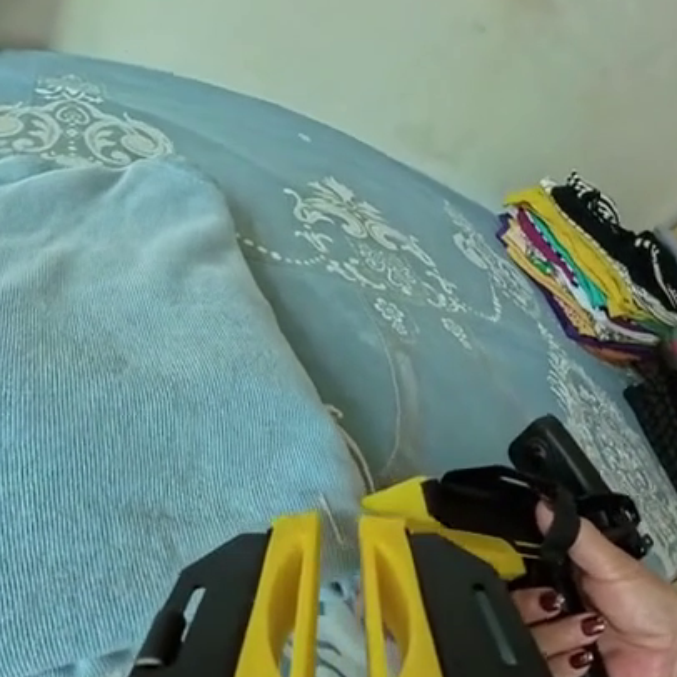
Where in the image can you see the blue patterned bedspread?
(x=401, y=272)

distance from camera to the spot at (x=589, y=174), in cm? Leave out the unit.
133.8

